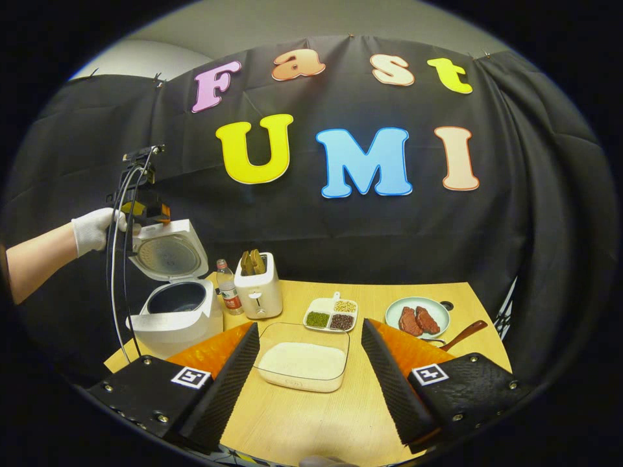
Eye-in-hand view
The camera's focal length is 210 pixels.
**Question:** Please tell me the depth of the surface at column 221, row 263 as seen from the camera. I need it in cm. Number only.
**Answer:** 57.9

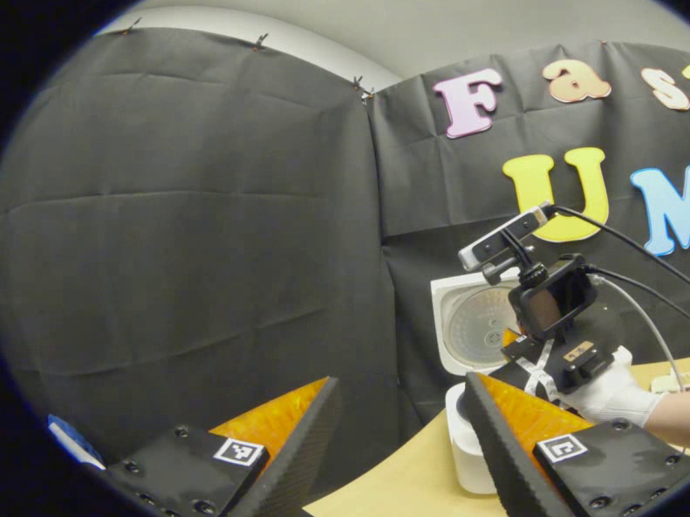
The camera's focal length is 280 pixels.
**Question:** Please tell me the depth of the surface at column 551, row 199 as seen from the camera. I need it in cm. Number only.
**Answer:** 73.0

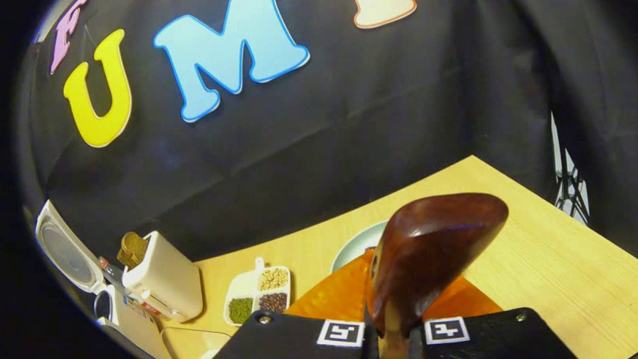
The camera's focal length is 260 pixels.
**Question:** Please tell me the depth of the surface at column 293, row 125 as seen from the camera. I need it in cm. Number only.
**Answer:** 58.4

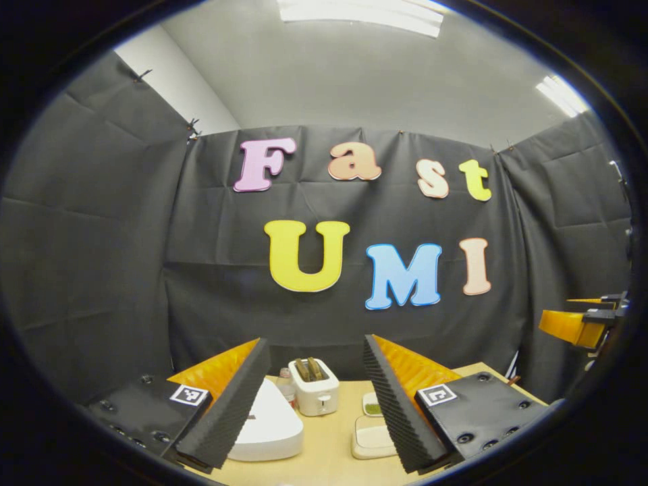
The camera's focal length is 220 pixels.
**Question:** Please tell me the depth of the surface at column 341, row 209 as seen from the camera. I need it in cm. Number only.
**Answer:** 96.1

